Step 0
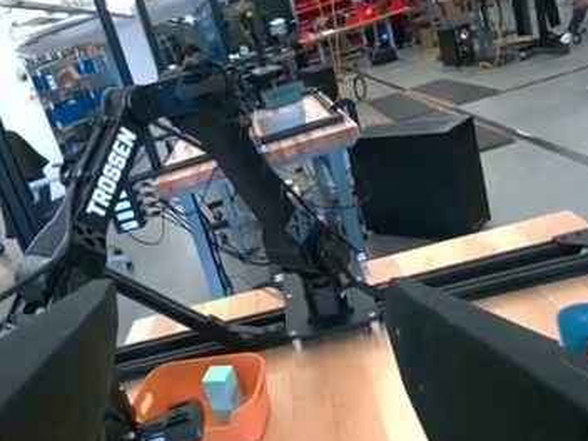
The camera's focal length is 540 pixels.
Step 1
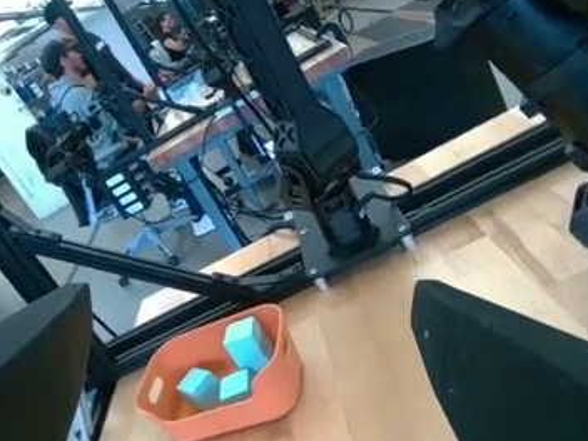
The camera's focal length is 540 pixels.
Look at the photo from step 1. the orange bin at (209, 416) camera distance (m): 0.48
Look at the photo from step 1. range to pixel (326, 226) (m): 0.63
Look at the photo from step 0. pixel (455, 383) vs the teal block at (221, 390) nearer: pixel (455, 383)
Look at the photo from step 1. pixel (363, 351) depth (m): 0.51
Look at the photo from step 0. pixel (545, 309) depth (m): 0.70
